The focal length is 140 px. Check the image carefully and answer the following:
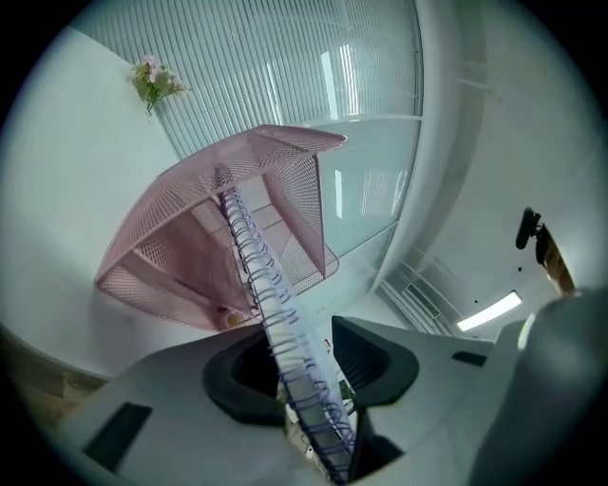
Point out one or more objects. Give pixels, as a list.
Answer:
- spiral binding (276, 313)

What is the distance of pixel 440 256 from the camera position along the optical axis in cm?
202.4

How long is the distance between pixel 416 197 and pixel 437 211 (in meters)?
0.979

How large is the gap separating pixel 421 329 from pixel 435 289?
86.2cm

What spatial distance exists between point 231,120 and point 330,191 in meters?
0.591

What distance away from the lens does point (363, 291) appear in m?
2.489

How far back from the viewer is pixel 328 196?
806 millimetres

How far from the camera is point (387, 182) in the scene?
933mm

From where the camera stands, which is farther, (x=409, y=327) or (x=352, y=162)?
(x=409, y=327)

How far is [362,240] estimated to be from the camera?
128.6 cm

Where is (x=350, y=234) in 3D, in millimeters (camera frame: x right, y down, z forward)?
(349, -78, 1139)

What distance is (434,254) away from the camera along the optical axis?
213.3 cm

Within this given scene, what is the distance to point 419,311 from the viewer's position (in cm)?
228.5

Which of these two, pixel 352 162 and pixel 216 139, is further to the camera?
pixel 352 162

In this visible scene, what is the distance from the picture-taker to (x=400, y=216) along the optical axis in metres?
1.320

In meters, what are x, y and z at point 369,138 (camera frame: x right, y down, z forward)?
(0.342, -0.591, 0.648)

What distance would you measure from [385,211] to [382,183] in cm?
30.8

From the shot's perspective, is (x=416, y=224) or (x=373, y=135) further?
(x=416, y=224)
